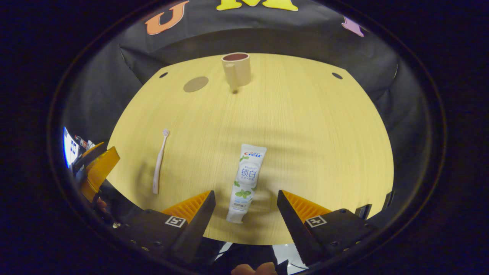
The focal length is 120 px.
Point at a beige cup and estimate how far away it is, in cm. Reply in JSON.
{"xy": [237, 68], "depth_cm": 27.7}
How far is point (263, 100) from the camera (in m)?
0.289
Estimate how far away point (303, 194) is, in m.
0.186
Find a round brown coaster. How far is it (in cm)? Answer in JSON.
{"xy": [195, 83], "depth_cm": 35.2}
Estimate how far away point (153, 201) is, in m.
0.190
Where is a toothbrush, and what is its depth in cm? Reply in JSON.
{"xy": [159, 162], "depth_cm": 22.6}
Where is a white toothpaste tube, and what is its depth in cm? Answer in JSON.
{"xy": [245, 179], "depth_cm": 19.0}
